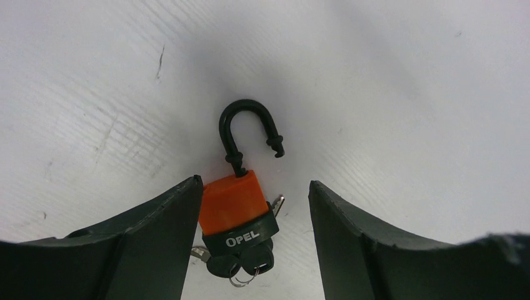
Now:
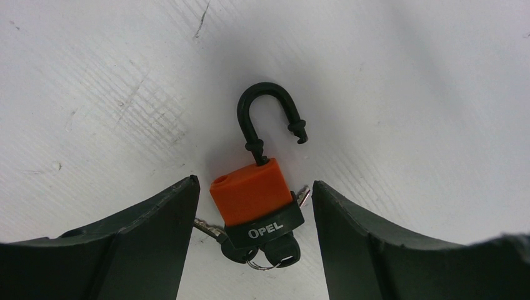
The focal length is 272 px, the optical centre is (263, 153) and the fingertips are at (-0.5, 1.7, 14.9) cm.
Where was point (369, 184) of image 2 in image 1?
[342, 186]
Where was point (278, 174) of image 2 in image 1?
[256, 184]
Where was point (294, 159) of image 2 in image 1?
[268, 173]
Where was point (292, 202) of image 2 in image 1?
[268, 212]
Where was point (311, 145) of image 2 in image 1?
[285, 159]
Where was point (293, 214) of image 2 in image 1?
[269, 223]
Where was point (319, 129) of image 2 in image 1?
[292, 141]
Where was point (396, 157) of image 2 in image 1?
[365, 157]
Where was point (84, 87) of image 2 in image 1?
[57, 138]
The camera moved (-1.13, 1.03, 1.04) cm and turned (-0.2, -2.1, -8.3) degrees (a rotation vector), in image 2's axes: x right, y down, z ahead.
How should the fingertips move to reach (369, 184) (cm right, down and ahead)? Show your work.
Same point in image 1: (342, 186)
Lens distortion: small
Corrected for the turn = (342, 186) rotated by (0.2, 2.1, 8.3) degrees = (347, 197)
Parallax in x = 347 - 369 = -22 px
Pixels from centre = 347 - 263 = 84 px
Depth = (focal length · move right - pixels from centre · move ahead) / parallax = (272 · (-1.13) - 84 · 1.04) / (-22) = (-307.36 - 87.36) / (-22) = -394.72 / (-22) = 17.9 cm
Right of the camera = (x - centre x) · depth / focal length = (369 - 263) · 17.9 / 272 = 7.0 cm
Down from the camera = (y - centre y) · depth / focal length = (184 - 153) · 17.9 / 272 = 2.0 cm
Offset = (right, down, depth) - fingertips = (7.0, 2.0, 17.9) - (-0.5, 1.7, 14.9) = (7.5, 0.3, 3.0) cm
Between the fingers? no
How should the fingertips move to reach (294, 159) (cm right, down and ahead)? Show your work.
Same point in image 1: (268, 173)
Lens distortion: small
Corrected for the turn = (268, 173) rotated by (0.2, 2.1, 8.3) degrees = (275, 173)
Parallax in x = 275 - 294 = -19 px
Pixels from centre = 275 - 263 = 12 px
Depth = (focal length · move right - pixels from centre · move ahead) / parallax = (272 · (-1.13) - 12 · 1.04) / (-19) = (-307.36 - 12.48) / (-19) = -319.84 / (-19) = 16.8 cm
Right of the camera = (x - centre x) · depth / focal length = (294 - 263) · 16.8 / 272 = 1.9 cm
Down from the camera = (y - centre y) · depth / focal length = (159 - 153) · 16.8 / 272 = 0.4 cm
Offset = (right, down, depth) - fingertips = (1.9, 0.4, 16.8) - (-0.5, 1.7, 14.9) = (2.4, -1.3, 1.9) cm
Between the fingers? no
